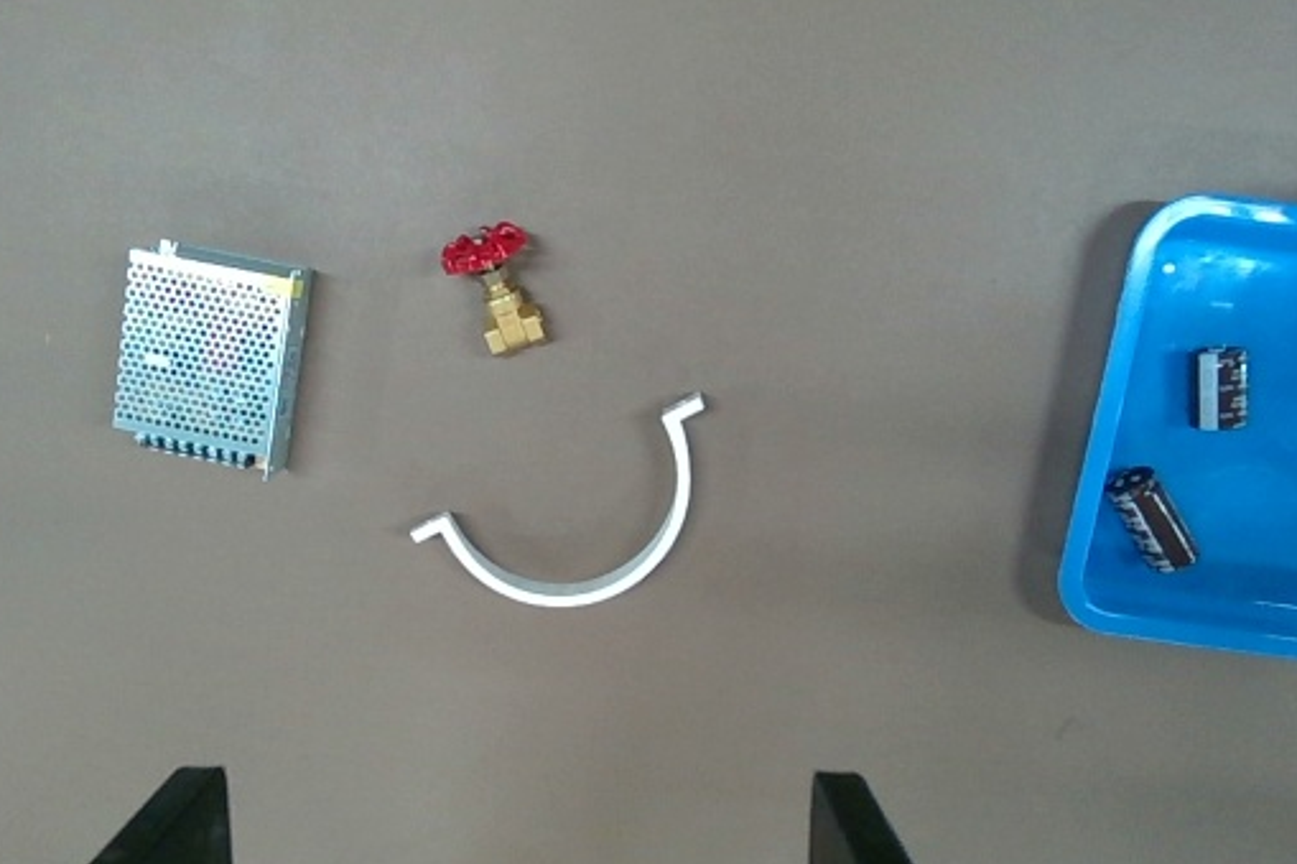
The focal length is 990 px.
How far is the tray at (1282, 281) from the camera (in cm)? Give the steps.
Actual size ~ 26.3 cm
Opposite edges: (1220, 646), (1274, 203)
Size in pixels = sqrt((1274 - 1220)**2 + (646 - 203)**2) = 446 px
Depth = focal length * actual size / size in pixels = 990 * 26.3 / 446 = 58.4 cm
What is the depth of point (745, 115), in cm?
58.5
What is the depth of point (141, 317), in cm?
59.3
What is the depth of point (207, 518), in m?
0.648
